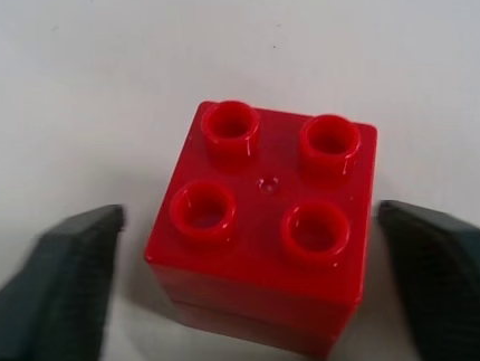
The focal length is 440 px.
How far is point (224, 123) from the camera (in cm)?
8.5
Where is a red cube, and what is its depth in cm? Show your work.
Position in the image: (266, 224)
Opposite edges: (164, 196), (366, 246)
Size in the image = √((366 − 164)² + (246 − 196)²) = 208 px
Physical size ≈ 3.6 cm
Distance = focal length × physical size / size in the image = 440 × 3.6 / 208 = 7.6 cm
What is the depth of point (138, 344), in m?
0.102
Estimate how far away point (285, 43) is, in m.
0.144
